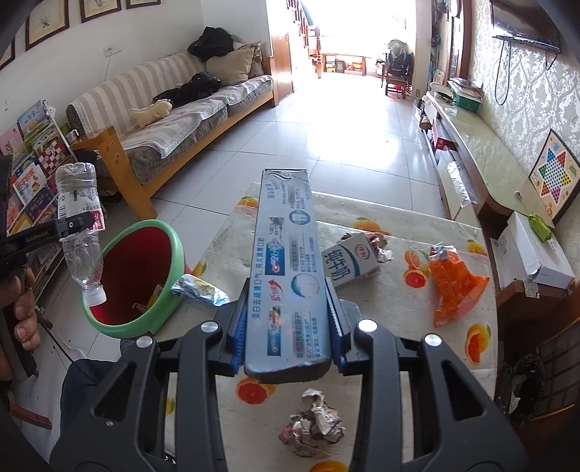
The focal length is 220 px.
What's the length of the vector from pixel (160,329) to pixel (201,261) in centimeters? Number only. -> 13.9
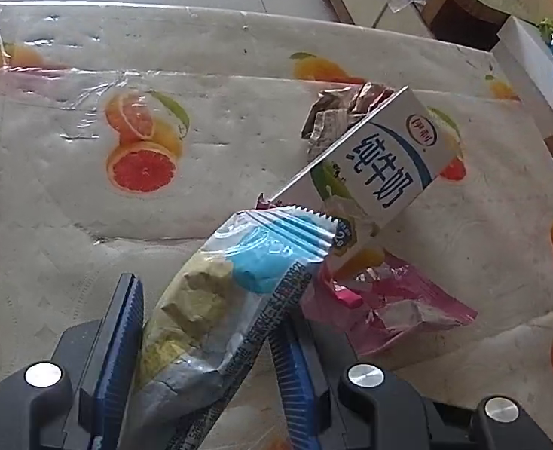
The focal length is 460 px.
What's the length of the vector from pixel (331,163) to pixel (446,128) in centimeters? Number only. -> 20.2
